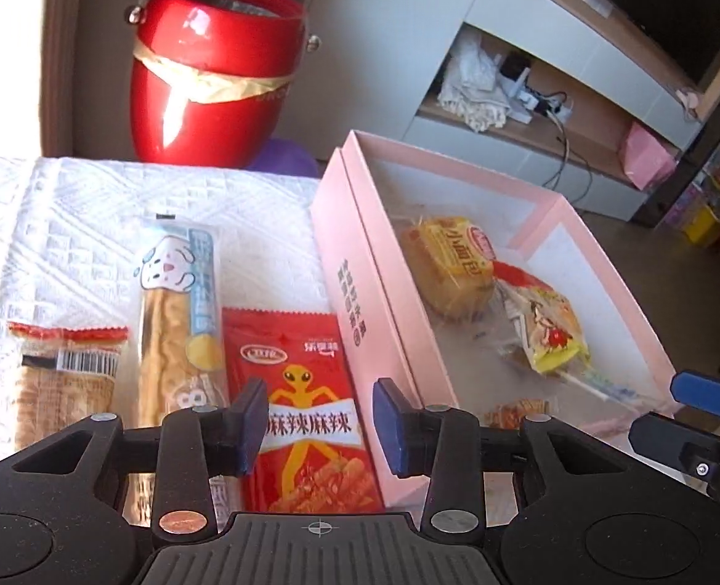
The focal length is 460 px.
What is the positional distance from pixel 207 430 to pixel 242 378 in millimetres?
104

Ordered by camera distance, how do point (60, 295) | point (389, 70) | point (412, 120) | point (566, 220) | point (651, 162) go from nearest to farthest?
1. point (60, 295)
2. point (566, 220)
3. point (389, 70)
4. point (412, 120)
5. point (651, 162)

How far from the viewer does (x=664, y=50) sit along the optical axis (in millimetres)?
1541

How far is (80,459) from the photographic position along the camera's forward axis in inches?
2.68

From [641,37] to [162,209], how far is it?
2.102 m

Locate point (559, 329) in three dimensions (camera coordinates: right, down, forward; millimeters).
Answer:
(116, 22, 251)

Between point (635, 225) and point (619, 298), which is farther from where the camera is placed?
point (635, 225)

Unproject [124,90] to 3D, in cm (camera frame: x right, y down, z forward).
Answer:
(-47.8, -41.6, 79.7)

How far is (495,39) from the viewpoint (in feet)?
4.847

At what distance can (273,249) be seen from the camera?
0.270m

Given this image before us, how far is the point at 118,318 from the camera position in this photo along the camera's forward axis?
0.196m

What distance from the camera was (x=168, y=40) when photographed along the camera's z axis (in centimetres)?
50.2

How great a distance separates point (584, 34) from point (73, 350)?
170.0cm

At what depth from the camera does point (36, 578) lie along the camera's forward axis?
40 millimetres

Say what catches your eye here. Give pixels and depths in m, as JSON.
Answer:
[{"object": "red spicy packet", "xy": [310, 413], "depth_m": 0.198}]

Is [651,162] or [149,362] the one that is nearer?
[149,362]

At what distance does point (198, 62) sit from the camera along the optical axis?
1.701 feet

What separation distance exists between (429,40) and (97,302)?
1.233 m
